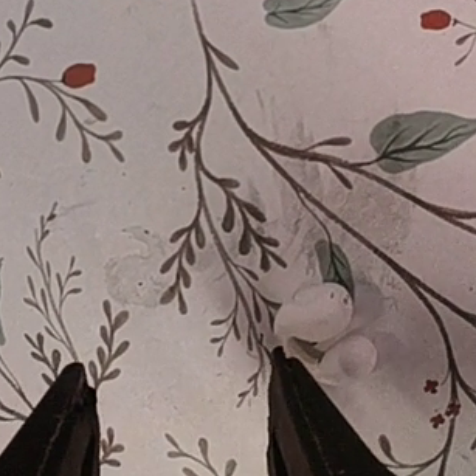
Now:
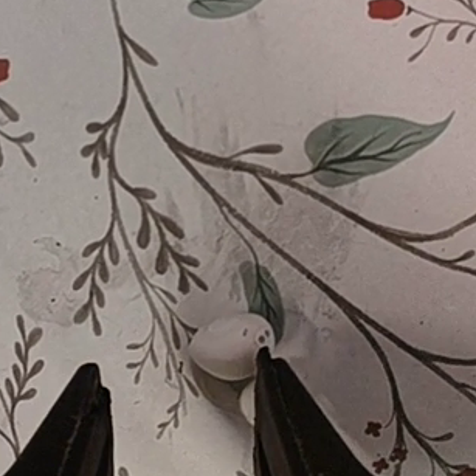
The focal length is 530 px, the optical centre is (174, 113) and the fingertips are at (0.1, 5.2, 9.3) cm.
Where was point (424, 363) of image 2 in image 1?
[474, 325]
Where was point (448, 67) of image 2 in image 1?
out of view
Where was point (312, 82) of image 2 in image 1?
[375, 84]
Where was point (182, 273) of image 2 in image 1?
[263, 253]
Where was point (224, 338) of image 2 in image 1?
[309, 305]
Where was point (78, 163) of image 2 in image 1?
[165, 158]
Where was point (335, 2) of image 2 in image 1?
[393, 14]
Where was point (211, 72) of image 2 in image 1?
[288, 75]
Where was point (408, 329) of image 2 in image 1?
[460, 295]
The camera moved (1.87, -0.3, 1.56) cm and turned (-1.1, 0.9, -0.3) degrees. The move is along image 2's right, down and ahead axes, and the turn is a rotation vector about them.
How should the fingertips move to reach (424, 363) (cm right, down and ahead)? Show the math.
In image 1: (474, 325)
Lens distortion: large, but it has little effect on this depth
Without the rotation = (474, 325) rotated by (1.1, -0.9, 0.3) degrees = (460, 313)
Shift in y = 313 − 363 = -50 px
Pixels from centre = 313 − 113 = 200 px
Depth = (focal length × move down − pixels from centre × move ahead) ÷ shift = (530 × (-0.3) − 200 × 1.56) ÷ (-50) = (-159 − 312) ÷ (-50) = -471 ÷ (-50) = 9.4 cm
Right of the camera ≈ 5.3 cm
Down from the camera ≈ 5.3 cm
From the fingertips = (right, down, depth) − fingertips = (5.3, 5.3, 9.4) − (0.1, 5.2, 9.3) = (5.2, 0.1, 0.1) cm
Would the fingertips close on that exact spot? no
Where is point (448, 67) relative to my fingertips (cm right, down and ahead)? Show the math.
In image 1: out of view, so can't triangulate
Depth ≈ 10.2 cm
Right of the camera ≈ 5.8 cm
Down from the camera ≈ -1.0 cm
From the fingertips = (right, down, depth) − fingertips = (5.8, -1.0, 10.2) − (0.1, 5.2, 9.3) = (5.7, -6.2, 0.9) cm
Would the fingertips close on that exact spot? no
